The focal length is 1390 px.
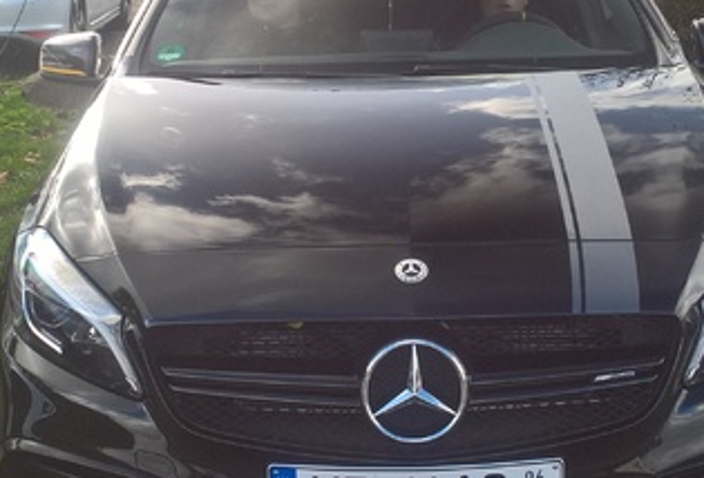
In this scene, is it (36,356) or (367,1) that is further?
(367,1)

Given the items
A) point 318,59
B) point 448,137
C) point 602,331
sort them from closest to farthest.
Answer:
point 602,331 < point 448,137 < point 318,59

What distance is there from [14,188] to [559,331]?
490 centimetres

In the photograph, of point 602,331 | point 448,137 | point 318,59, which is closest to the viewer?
point 602,331

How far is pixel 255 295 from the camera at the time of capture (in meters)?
2.72

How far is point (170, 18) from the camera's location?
419cm

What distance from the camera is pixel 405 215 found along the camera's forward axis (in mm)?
2940

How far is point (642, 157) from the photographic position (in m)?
3.19

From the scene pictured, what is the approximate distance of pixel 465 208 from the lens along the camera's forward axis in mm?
2965

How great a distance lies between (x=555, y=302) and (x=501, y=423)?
0.25 metres

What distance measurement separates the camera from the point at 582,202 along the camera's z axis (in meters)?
2.97

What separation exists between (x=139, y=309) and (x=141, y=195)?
430mm

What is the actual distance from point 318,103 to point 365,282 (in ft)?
3.12

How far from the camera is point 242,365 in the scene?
2.67 metres

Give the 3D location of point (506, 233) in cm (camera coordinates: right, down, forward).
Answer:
(32, -1, 286)

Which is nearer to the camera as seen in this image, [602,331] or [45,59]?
[602,331]

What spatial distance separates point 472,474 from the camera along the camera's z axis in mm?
2575

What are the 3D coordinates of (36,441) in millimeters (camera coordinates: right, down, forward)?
(-631, 405, 2801)

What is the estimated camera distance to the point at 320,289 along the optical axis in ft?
8.90

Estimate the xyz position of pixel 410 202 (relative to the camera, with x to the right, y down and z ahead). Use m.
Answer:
(0.13, -0.08, 3.00)

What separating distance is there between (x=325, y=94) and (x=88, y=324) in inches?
44.0

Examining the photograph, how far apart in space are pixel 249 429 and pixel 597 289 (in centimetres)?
72

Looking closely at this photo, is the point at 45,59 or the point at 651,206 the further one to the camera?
the point at 45,59
